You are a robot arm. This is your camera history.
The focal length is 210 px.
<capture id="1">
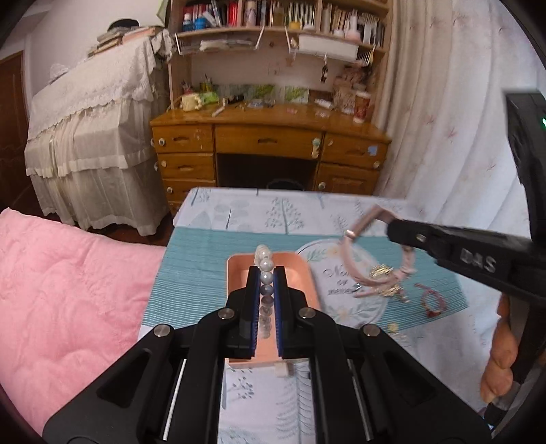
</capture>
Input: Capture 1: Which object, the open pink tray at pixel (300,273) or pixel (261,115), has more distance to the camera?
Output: pixel (261,115)
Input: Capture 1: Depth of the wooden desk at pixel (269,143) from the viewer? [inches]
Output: 36.3 inches
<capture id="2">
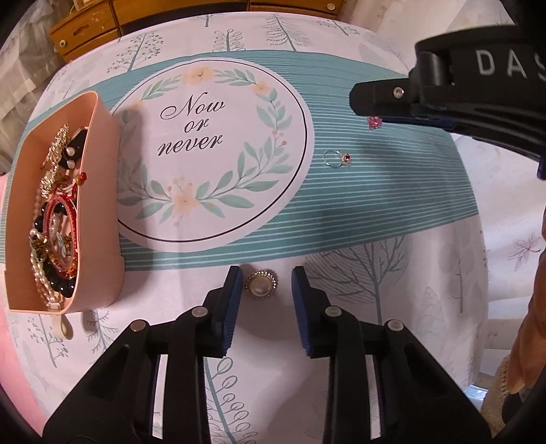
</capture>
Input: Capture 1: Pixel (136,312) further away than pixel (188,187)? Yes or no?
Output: no
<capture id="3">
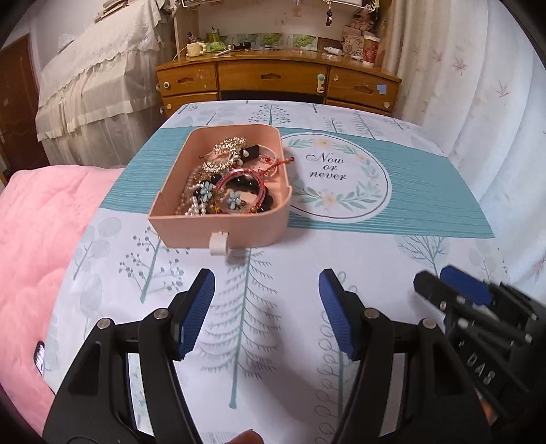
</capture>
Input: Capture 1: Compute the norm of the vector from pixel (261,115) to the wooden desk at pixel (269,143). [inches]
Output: 5.8 inches
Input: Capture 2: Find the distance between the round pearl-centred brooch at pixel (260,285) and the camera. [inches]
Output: 5.1 inches
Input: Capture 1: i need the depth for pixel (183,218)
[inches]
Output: 18.4 inches
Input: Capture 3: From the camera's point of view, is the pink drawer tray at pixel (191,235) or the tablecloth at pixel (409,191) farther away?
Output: the tablecloth
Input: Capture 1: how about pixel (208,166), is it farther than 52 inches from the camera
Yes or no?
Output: no
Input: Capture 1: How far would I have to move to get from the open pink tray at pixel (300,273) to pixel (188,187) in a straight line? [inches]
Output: 36.3 inches
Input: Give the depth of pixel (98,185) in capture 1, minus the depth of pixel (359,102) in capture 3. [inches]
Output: 7.4 inches
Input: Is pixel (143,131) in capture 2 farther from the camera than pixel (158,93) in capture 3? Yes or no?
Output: no
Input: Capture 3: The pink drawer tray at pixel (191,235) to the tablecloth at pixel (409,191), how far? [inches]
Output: 11.9 inches
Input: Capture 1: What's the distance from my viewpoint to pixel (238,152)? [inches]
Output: 37.7 inches
